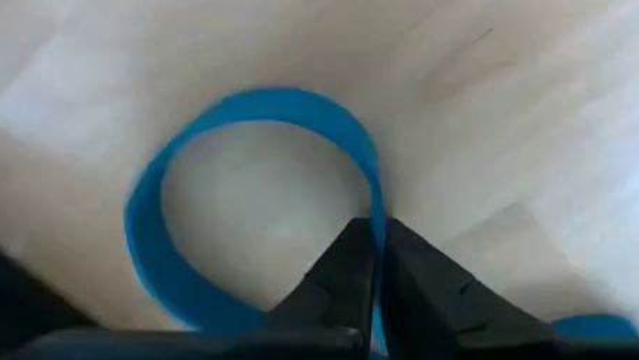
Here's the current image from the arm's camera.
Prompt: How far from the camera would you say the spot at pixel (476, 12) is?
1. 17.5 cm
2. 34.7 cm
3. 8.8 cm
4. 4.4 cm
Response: 3. 8.8 cm

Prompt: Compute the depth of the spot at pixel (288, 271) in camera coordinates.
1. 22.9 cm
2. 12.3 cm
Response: 2. 12.3 cm

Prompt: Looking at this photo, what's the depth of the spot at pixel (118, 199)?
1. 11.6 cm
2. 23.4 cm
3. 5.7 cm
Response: 1. 11.6 cm

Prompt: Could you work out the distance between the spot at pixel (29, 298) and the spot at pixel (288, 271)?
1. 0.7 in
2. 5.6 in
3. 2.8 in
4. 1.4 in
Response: 3. 2.8 in

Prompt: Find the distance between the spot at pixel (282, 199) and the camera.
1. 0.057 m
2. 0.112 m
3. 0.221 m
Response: 2. 0.112 m

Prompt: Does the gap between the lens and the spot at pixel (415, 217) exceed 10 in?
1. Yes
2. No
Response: 2. No

